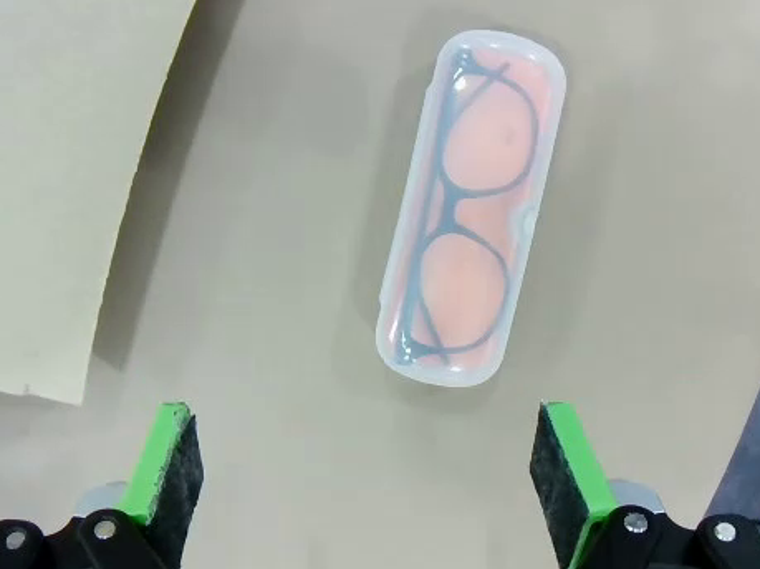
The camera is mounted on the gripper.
Input: Does the pale pink case near x=476, y=209 measure wider than 3.3 in across?
Output: nope
Input: Between the table near x=676, y=86 and the cardboard box near x=32, y=103, which is further from where the shot was taken?
Output: table
Input: Tell me how long the pale pink case near x=476, y=209 is, end to end. (Unit: inches)
Output: 6.9
